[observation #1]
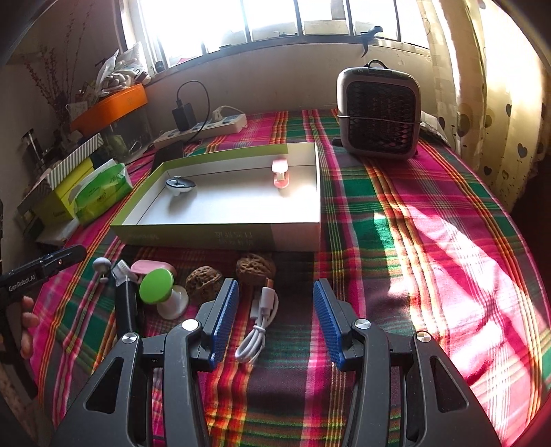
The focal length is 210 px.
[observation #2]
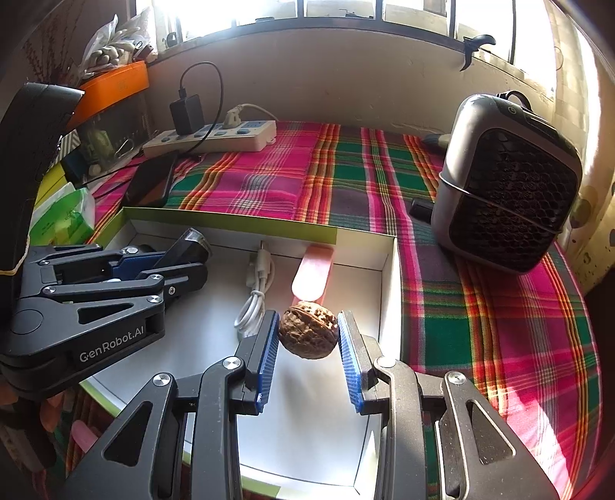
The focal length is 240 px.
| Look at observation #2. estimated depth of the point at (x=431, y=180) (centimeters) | 25.6 |
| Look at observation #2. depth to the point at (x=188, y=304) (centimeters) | 15.0 |
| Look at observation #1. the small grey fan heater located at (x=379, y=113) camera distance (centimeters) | 22.1 |
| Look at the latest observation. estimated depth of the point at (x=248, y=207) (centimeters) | 21.8 |
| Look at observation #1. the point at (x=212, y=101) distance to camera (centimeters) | 53.4 |
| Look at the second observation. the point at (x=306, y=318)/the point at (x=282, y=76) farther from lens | point at (x=282, y=76) |
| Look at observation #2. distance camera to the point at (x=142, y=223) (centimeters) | 18.7 |
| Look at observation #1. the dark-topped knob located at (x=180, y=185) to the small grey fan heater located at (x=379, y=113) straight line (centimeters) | 28.4 |
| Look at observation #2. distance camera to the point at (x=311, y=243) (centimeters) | 15.8 |
